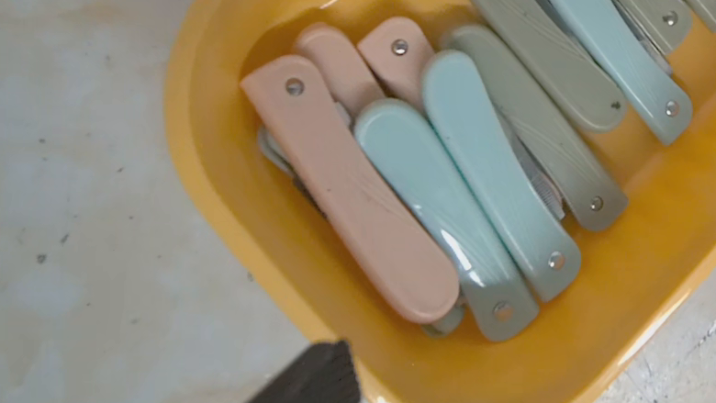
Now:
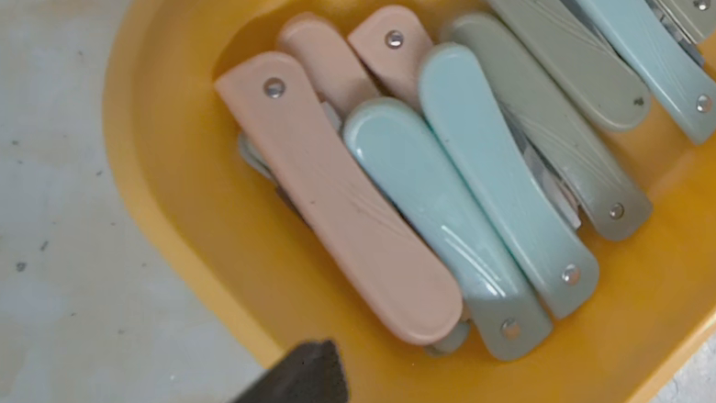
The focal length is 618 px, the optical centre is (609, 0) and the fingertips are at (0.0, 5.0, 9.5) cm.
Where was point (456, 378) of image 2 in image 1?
[452, 357]
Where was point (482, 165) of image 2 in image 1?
[478, 161]
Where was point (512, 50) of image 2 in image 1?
[504, 58]
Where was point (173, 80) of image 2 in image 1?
[212, 76]
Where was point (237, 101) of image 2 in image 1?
[261, 98]
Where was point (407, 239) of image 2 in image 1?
[410, 226]
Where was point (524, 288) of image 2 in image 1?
[514, 273]
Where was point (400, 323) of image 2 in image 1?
[405, 302]
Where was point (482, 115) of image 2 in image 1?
[478, 116]
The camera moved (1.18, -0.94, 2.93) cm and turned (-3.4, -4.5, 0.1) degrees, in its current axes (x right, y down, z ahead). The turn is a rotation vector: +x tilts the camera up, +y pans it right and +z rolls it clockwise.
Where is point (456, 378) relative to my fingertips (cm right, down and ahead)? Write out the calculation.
In image 1: (452, 357)
Lens distortion: small
Without the rotation = (452, 357) rotated by (3.4, 4.5, -0.1) degrees = (507, 305)
Parallax in y = 305 - 378 = -73 px
Pixels from centre = 305 - 0 = 305 px
Depth = (focal length * move down - pixels from centre * move ahead) / parallax = (618 * (-0.94) - 305 * 2.93) / (-73) = (-580.92 - 893.65) / (-73) = -1474.57 / (-73) = 20.2 cm
Right of the camera ≈ -5.1 cm
Down from the camera ≈ 11.5 cm
From the fingertips = (right, down, depth) - fingertips = (-5.1, 11.5, 20.2) - (0.0, 5.0, 9.5) = (-5.1, 6.5, 10.7) cm
Between the fingers? no
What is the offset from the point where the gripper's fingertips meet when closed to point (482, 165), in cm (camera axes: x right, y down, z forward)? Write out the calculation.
In image 1: (478, 161)
Lens distortion: small
Without the rotation = (478, 161) rotated by (3.4, 4.5, -0.1) degrees = (530, 121)
Parallax in x = 530 - 482 = 48 px
Pixels from centre = 530 - 609 = -79 px
Depth = (focal length * move right - pixels from centre * move ahead) / parallax = (618 * 1.18 - (-79) * 2.93) / 48 = (729.24 - (-231.47)) / 48 = 960.71 / 48 = 20.0 cm
Right of the camera ≈ -4.1 cm
Down from the camera ≈ 5.0 cm
From the fingertips = (right, down, depth) - fingertips = (-4.1, 5.0, 20.0) - (0.0, 5.0, 9.5) = (-4.1, 0.0, 10.5) cm
Between the fingers? no
